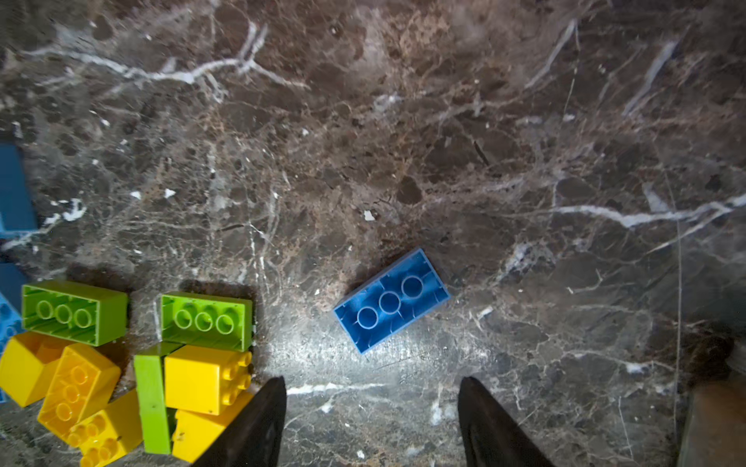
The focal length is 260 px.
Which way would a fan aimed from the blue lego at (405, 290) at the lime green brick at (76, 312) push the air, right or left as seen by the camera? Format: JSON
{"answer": "left"}
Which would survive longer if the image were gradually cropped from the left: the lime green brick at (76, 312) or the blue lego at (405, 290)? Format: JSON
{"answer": "the blue lego"}
